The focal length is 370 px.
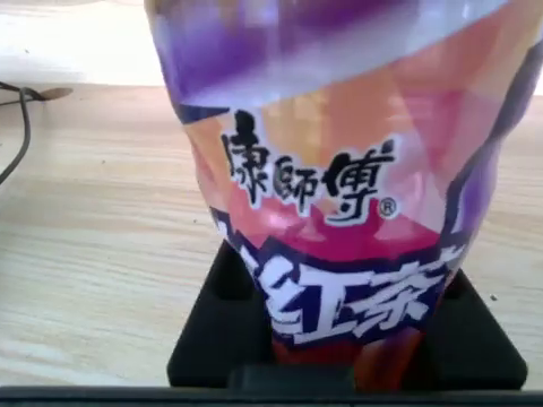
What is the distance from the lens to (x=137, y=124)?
14.75 inches

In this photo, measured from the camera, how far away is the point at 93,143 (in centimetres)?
35.3

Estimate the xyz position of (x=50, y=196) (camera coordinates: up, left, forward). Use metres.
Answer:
(0.005, 0.165, 0.290)

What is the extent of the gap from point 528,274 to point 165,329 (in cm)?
18.6

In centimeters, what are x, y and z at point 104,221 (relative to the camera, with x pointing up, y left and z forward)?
(-1.2, 11.1, 25.7)

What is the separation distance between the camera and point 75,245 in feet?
0.79

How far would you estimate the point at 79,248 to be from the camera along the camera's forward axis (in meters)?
0.24

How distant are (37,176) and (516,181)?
1.199ft

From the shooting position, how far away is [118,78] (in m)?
0.49

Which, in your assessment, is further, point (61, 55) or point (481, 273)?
point (61, 55)

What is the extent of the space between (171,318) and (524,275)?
182 millimetres

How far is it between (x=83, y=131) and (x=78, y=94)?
0.383ft

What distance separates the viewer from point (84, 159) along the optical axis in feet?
1.08

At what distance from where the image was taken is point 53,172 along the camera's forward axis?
0.32m

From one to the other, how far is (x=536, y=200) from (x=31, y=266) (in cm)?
31.7

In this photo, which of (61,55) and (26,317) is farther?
(61,55)

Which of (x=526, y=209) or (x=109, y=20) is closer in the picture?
(x=526, y=209)

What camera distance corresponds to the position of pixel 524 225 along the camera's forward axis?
0.21 metres

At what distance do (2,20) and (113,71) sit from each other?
14.9 centimetres

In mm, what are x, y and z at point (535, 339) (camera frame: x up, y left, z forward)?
(-61, -118, 156)

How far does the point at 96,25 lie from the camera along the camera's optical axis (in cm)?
45.3
